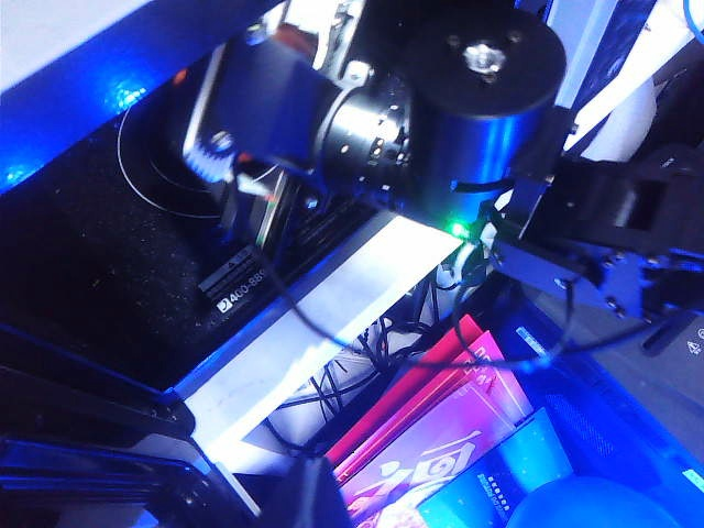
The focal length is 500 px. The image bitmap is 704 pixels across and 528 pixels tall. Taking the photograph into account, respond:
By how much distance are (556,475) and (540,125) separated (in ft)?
2.111

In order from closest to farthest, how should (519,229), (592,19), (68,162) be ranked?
(519,229)
(592,19)
(68,162)

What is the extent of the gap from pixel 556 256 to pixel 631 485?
57.3 cm

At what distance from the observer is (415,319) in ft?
2.541

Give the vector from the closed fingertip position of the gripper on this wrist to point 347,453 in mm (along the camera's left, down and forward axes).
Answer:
(7, 181, 486)

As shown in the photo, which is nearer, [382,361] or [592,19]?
[592,19]

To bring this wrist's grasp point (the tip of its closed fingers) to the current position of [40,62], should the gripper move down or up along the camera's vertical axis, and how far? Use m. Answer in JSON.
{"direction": "up", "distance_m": 0.087}

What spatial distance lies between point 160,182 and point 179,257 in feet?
0.218

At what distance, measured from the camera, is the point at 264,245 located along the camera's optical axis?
0.992 ft

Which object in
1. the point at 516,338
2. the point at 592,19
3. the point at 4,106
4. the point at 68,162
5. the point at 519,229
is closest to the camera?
the point at 4,106

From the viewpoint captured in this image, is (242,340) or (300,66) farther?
(242,340)

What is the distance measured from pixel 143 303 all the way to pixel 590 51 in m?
0.342

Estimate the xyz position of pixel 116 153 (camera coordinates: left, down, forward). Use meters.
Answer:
(0.186, -0.085, 0.380)

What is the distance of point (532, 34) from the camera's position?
0.653 feet

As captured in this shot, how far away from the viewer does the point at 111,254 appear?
1.129 ft

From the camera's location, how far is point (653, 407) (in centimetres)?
54.8

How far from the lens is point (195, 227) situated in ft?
1.151

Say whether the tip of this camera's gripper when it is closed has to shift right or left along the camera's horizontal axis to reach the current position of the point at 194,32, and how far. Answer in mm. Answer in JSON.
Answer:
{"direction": "left", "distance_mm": 41}

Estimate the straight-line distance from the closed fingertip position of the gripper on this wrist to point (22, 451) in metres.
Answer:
0.128

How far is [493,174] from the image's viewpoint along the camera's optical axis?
212mm

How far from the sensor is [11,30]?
123 mm

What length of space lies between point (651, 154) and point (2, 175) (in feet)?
2.500

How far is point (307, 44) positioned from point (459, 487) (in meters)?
0.629

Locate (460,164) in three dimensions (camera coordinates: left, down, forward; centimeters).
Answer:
(-4.1, -4.2, 20.9)

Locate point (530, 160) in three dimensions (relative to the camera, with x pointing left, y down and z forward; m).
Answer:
(-0.071, -0.044, 0.210)

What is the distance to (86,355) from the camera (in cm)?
23.1

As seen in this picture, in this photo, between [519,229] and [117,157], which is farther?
[117,157]
